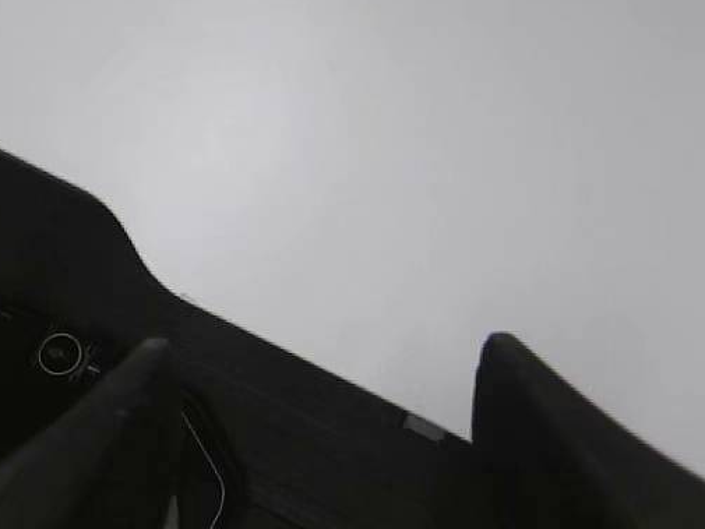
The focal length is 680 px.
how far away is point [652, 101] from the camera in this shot Somewhere near 337 mm.
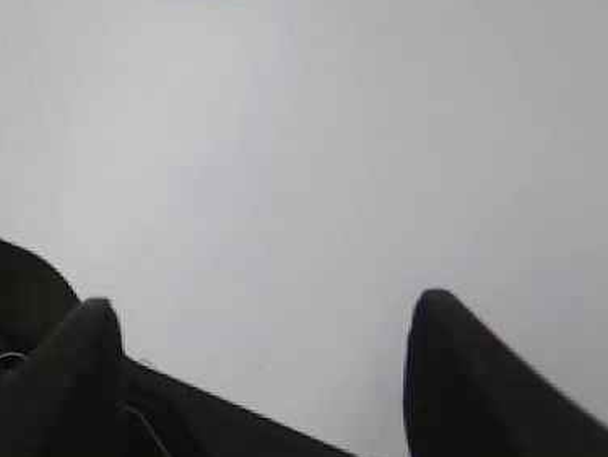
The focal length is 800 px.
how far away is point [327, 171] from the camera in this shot Somewhere near 336 mm.
